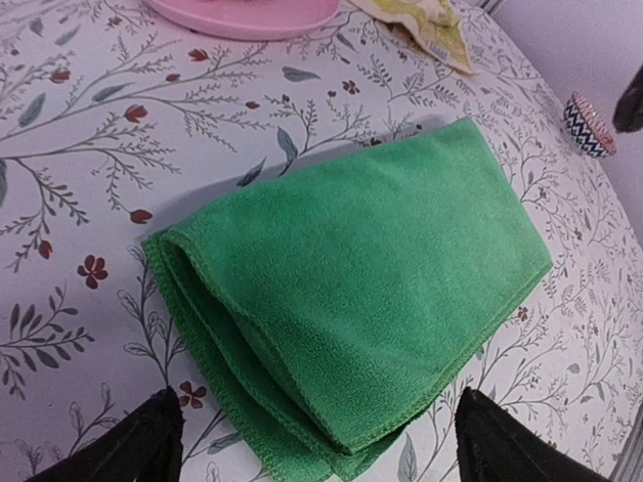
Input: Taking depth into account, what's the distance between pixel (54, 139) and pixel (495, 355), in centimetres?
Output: 32.9cm.
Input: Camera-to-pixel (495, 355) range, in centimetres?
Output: 22.4cm.
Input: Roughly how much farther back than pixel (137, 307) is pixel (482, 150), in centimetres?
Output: 12.0cm.
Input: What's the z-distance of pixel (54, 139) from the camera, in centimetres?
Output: 16.4cm.
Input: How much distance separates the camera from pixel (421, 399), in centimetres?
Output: 15.9cm.
